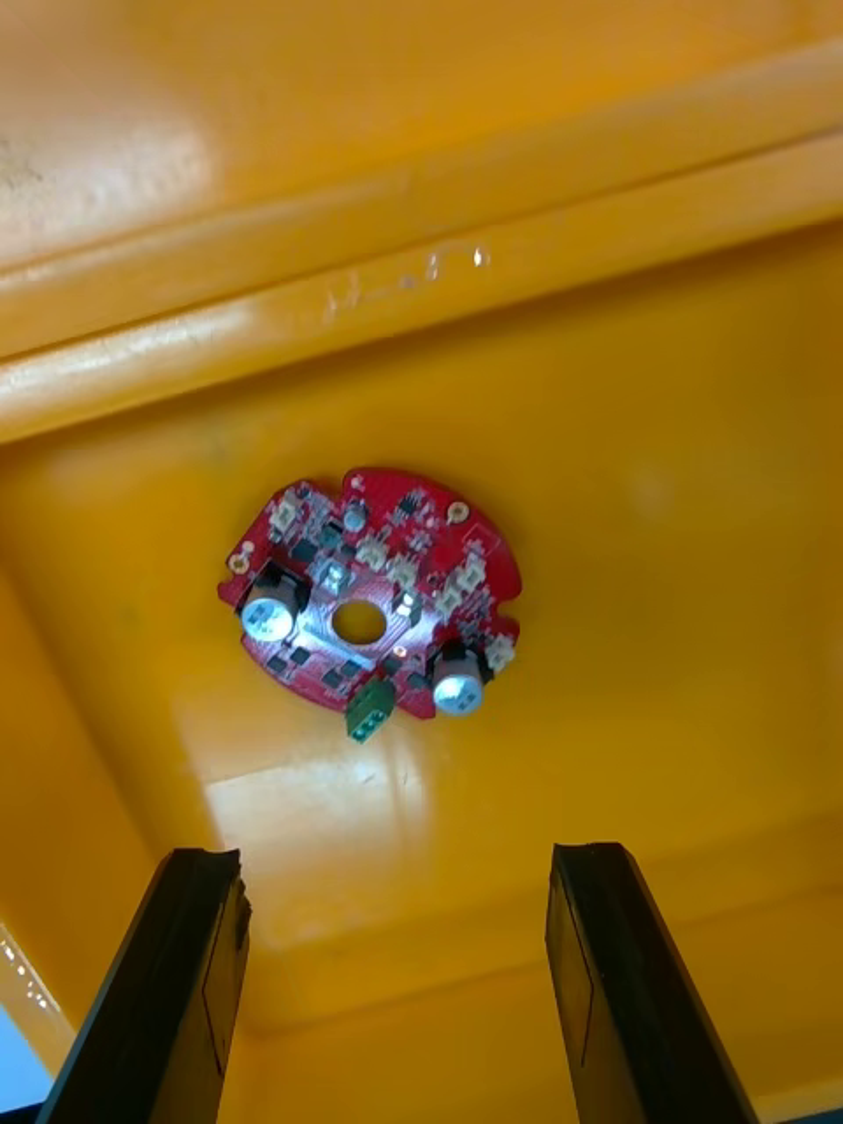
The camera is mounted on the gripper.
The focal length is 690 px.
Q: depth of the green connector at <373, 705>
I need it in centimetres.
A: 22.3 centimetres from the camera.
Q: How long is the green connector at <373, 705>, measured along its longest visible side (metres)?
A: 0.021 metres.
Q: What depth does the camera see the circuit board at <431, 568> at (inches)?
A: About 8.3 inches.
